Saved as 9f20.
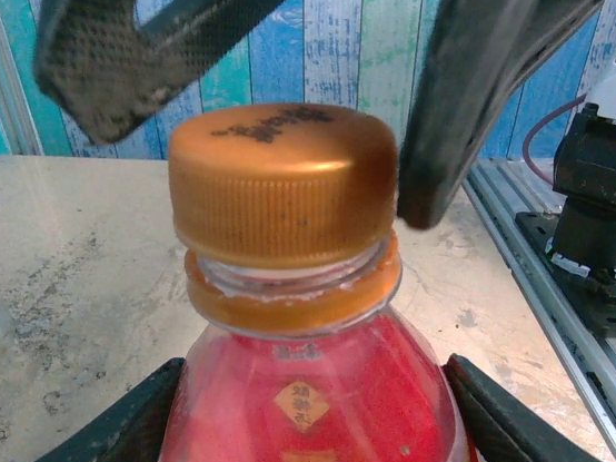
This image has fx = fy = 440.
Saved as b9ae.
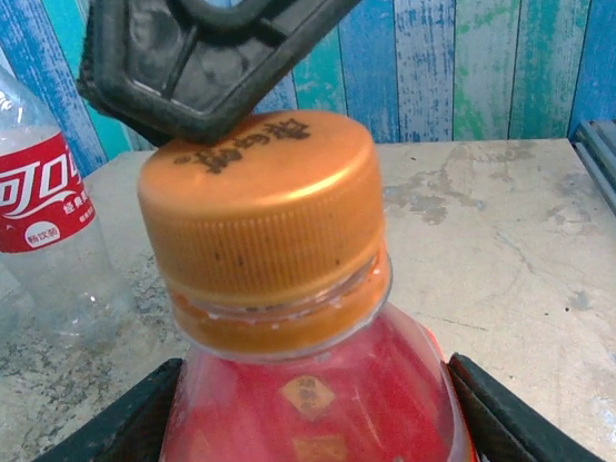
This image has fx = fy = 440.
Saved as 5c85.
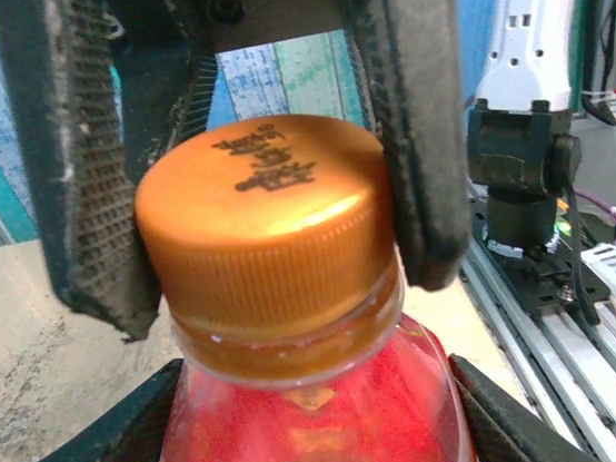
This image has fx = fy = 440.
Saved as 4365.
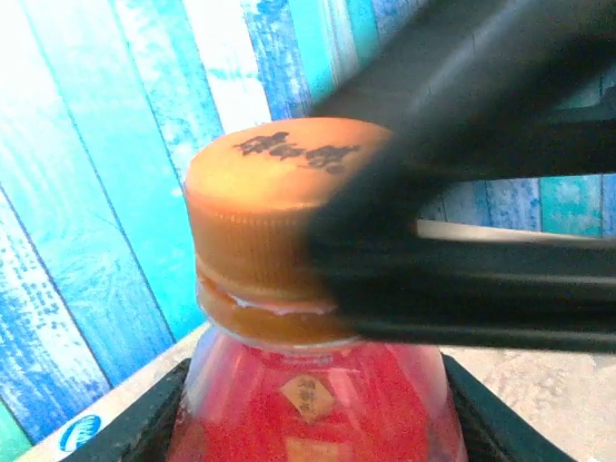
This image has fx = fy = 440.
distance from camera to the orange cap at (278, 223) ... 4.4 cm
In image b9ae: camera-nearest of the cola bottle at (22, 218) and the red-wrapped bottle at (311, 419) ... The red-wrapped bottle
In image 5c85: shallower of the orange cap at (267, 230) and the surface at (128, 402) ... The orange cap at (267, 230)
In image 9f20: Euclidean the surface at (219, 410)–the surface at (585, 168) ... 38.2 cm
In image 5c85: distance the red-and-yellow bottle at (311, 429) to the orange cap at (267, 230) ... 3.1 cm
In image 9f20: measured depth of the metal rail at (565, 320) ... 35.9 cm
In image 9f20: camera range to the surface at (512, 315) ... 36.3 cm
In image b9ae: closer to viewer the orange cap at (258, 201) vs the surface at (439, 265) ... The orange cap at (258, 201)
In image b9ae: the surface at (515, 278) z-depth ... 35.2 cm
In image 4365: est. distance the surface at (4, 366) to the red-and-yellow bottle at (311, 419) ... 52.9 cm
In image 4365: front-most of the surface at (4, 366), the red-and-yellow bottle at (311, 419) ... The red-and-yellow bottle at (311, 419)
